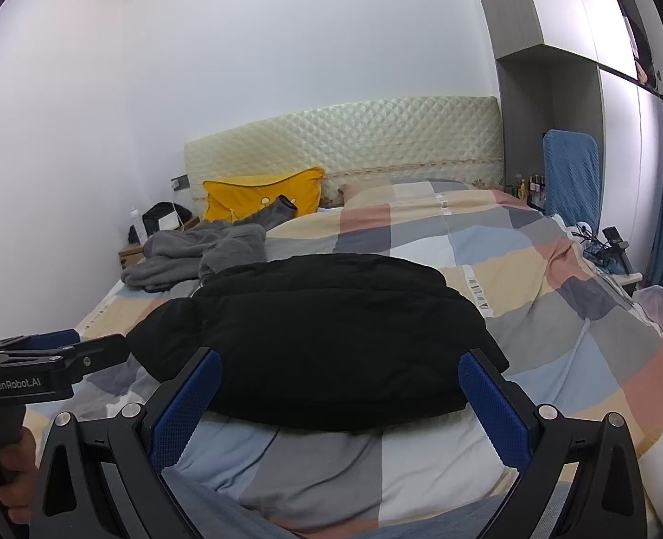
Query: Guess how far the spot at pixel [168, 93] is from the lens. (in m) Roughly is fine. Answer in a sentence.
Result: Along the camera's viewing axis, the spot at pixel [168, 93] is 1.3 m out.
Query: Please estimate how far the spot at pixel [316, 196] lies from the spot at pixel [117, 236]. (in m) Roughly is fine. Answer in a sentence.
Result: The distance separating the spot at pixel [316, 196] and the spot at pixel [117, 236] is roughly 1.2 m.
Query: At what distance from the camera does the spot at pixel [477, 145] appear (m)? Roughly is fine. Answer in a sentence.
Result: From the viewpoint of this photo, the spot at pixel [477, 145] is 1.2 m away.
